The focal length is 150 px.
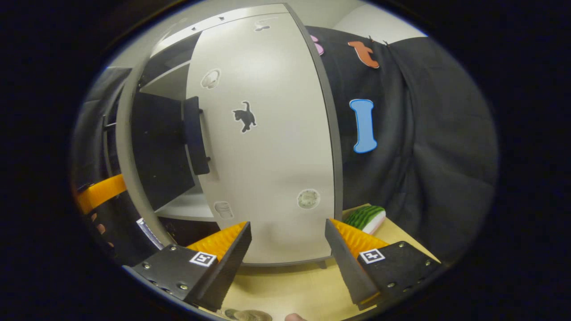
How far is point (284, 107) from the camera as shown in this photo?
0.212 meters

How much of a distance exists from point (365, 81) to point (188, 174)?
972 millimetres

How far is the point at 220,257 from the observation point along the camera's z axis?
2.80 inches

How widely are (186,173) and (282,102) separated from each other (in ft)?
1.671

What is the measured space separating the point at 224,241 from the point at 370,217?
1.606 ft

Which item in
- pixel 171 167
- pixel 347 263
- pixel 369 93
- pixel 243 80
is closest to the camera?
pixel 347 263

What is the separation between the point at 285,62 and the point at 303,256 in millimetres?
498

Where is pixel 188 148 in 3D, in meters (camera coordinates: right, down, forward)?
(-0.154, -0.029, 0.187)

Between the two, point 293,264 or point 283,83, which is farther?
point 293,264

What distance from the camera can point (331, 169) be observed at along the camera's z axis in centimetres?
23.6

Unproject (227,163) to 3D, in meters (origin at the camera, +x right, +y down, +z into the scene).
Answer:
(-0.101, -0.001, 0.230)

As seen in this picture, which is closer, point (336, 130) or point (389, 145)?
point (336, 130)

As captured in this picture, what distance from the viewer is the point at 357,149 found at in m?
0.614

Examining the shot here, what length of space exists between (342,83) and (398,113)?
0.385 m

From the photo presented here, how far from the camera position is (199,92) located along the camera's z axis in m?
0.195

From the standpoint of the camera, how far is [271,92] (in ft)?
0.673

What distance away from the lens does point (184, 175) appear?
464 mm

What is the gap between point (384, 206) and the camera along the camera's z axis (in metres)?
0.718

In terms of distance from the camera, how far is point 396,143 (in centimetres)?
60.1

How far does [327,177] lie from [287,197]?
0.081 metres

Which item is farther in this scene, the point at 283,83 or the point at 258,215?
the point at 258,215

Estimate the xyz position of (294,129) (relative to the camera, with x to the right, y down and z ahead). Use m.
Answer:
(0.014, -0.063, 0.220)

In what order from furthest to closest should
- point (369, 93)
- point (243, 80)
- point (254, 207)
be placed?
point (369, 93) → point (254, 207) → point (243, 80)
